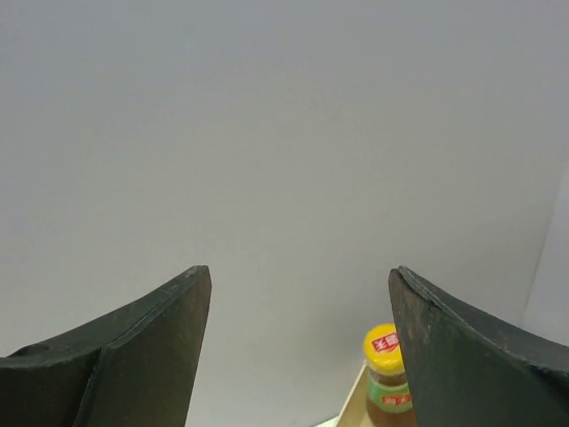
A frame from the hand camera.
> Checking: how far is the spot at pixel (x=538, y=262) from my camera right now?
~37.3 centimeters.
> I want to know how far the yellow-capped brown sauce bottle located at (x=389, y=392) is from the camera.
~27.7 centimeters.
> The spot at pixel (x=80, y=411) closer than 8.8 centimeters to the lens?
Yes.
